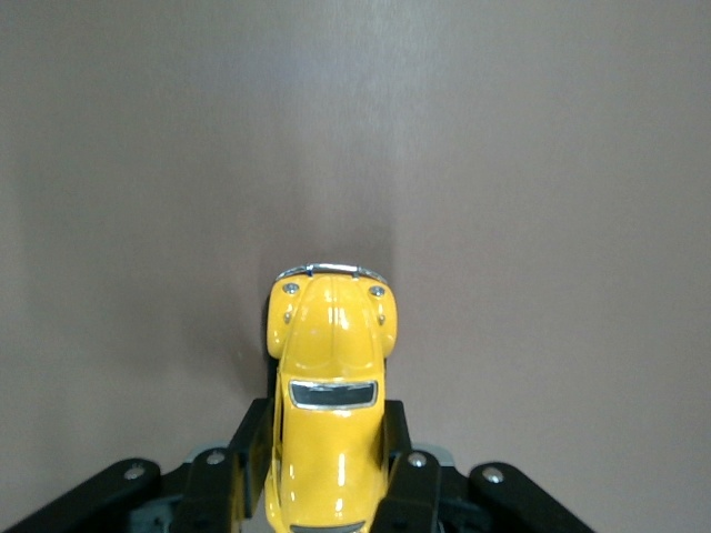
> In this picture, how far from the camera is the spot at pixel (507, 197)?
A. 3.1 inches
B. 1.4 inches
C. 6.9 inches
C.
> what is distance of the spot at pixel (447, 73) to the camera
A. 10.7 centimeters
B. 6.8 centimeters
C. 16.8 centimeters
C.
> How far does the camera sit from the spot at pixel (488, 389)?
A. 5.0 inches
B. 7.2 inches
B.
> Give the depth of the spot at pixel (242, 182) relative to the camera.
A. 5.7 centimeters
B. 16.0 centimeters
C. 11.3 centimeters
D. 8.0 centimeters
B.
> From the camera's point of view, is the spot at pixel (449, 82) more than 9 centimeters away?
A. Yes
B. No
A.
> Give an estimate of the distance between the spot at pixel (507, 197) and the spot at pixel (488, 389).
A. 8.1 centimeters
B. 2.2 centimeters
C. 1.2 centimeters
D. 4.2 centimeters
A.
